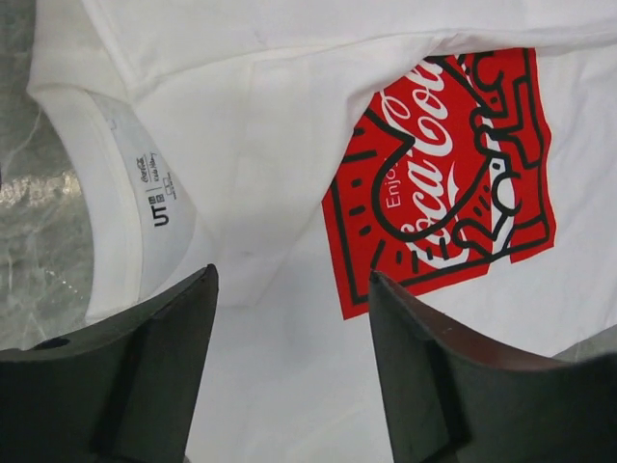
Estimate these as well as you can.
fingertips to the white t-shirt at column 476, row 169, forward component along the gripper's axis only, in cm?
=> 19.2 cm ahead.
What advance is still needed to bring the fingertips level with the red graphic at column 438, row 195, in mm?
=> Something like 163 mm.
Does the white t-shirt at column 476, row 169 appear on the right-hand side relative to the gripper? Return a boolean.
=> True
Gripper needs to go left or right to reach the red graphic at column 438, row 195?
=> Right, that's it.
